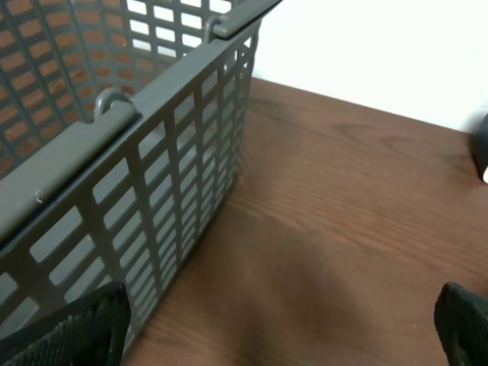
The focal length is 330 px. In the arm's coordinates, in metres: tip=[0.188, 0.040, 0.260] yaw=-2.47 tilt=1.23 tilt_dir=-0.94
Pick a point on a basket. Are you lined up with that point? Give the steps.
Basket: at (48, 183)
Going straight down, the gripper lands: below the picture
Error right in the picture ≈ -0.079 m
Error up in the picture ≈ 0.033 m
Picture right, in the arm's axes = (cos(yaw), sin(yaw)) = (cos(-2.47), sin(-2.47)) = (-0.783, -0.622)
Picture up, in the arm's axes = (-sin(yaw), cos(yaw)) = (0.622, -0.783)
Move = error right * picture right + error up * picture up = -0.079 * (-0.783, -0.622) + 0.033 * (0.622, -0.783) = (0.082, 0.023) m
Target = tip + move = (0.188, 0.040) + (0.082, 0.023) = (0.270, 0.063) m
Distance to move = sqrt(0.082^2 + 0.023^2) = 0.085 m
Lined up (within 0.02 m)? 0.085 >= 0.02, so no
